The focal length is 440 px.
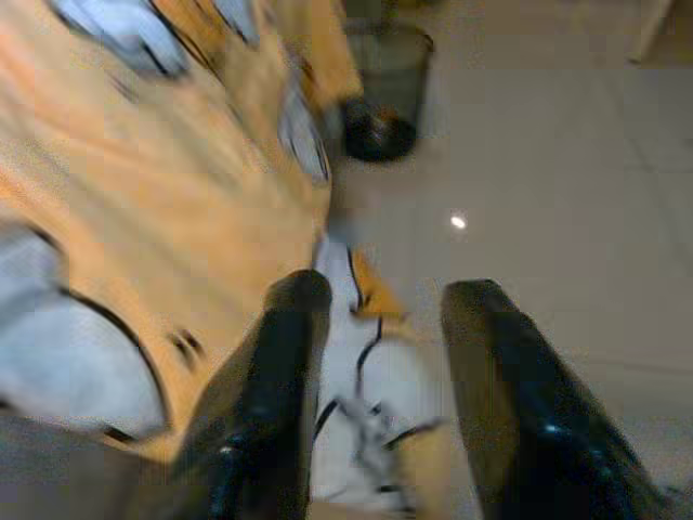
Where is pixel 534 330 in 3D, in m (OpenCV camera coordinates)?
(0.033, 0.012, 0.078)

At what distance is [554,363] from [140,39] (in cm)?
39.8

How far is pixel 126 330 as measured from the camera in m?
0.240

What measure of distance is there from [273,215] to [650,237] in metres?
0.853

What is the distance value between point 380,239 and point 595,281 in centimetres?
42.0

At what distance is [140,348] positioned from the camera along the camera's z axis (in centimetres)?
24.2

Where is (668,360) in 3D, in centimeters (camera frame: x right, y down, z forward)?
(57.8, 17.8, 80.4)

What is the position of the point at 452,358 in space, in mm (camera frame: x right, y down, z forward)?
(22, 21, 97)

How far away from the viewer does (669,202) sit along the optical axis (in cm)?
94.9

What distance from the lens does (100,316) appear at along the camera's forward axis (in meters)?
0.235

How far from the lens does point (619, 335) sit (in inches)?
32.11

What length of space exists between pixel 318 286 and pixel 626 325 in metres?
0.900

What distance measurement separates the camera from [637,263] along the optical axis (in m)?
0.871

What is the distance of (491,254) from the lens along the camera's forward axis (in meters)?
0.878

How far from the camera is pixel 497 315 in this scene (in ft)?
0.270

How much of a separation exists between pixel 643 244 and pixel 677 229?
0.090m

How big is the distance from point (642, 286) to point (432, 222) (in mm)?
417

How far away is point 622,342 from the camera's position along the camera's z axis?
0.812 metres
